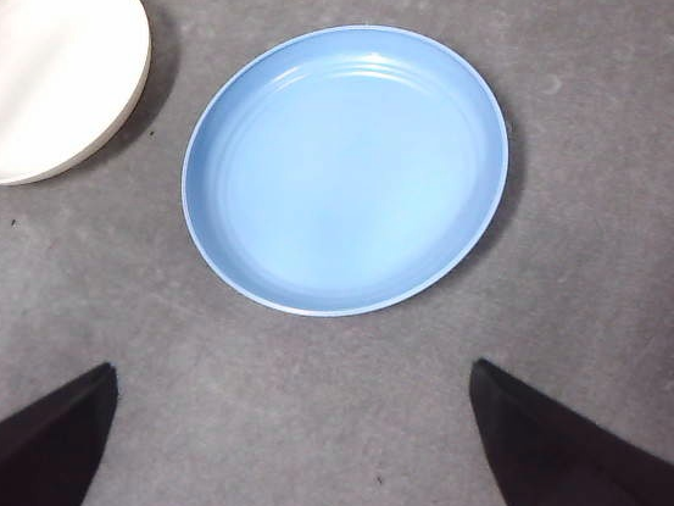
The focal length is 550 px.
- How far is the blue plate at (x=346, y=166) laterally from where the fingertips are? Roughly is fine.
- Right 3 centimeters
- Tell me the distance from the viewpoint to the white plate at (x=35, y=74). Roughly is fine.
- 45 centimeters
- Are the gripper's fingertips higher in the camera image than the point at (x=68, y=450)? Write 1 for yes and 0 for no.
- 1
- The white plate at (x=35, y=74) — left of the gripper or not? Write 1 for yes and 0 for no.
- 1
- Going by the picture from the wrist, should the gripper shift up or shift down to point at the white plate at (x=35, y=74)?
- Up
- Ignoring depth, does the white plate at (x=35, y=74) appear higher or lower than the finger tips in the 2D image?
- Higher
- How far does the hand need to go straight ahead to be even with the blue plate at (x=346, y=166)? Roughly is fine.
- 25 centimeters
